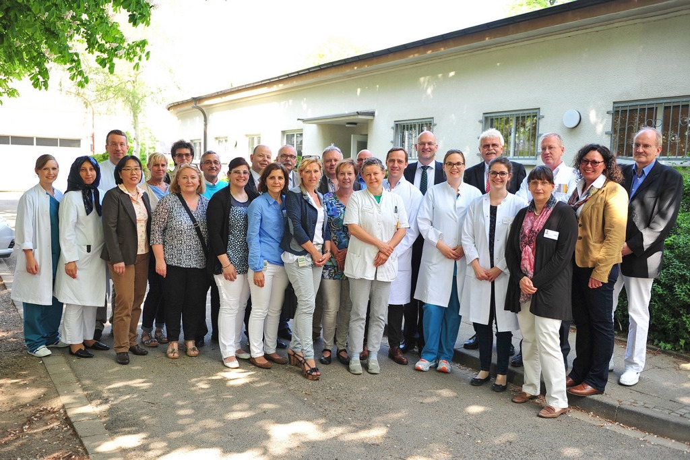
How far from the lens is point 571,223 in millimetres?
4707

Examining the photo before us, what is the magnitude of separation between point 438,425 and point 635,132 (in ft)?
22.3

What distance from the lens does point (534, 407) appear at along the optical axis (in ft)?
16.6

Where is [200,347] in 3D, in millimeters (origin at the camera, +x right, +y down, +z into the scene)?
(-1644, 1330, 6520)

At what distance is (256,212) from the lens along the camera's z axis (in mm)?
5641

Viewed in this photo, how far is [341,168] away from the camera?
5.79 metres

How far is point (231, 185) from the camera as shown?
5902 mm

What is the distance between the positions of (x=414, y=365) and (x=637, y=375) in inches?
83.6

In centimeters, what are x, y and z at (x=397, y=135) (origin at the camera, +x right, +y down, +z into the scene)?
(133, -236, 1438)

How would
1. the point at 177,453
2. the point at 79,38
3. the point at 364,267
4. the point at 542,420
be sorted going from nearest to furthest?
the point at 177,453 → the point at 542,420 → the point at 364,267 → the point at 79,38

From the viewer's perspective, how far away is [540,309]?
4.76m

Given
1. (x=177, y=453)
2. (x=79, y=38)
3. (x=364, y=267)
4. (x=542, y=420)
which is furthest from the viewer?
(x=79, y=38)

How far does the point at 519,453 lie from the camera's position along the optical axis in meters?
4.16

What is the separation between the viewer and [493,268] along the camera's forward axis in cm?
532

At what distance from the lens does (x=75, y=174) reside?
5801 mm

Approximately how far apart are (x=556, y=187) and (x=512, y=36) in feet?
19.5

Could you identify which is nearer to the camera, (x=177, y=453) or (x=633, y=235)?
(x=177, y=453)

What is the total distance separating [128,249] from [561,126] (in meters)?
7.77

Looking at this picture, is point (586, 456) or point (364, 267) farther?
point (364, 267)

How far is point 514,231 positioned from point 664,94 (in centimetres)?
538

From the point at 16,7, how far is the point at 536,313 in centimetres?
562

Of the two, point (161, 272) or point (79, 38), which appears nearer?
point (161, 272)

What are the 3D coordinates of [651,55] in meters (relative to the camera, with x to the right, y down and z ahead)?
(4.72, -2.69, 8.84)
